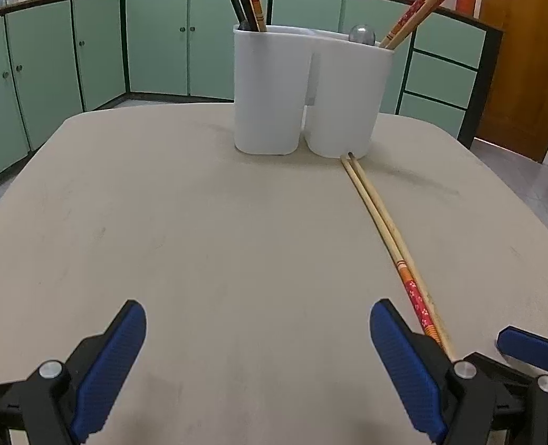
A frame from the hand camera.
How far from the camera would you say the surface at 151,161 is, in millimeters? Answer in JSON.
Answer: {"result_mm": 298}
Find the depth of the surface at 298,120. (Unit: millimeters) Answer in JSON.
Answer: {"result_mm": 305}
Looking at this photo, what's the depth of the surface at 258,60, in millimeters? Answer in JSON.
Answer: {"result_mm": 252}
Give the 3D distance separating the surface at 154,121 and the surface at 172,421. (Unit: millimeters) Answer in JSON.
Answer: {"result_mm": 349}
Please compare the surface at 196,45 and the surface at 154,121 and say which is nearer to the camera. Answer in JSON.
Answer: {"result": "surface at 154,121"}
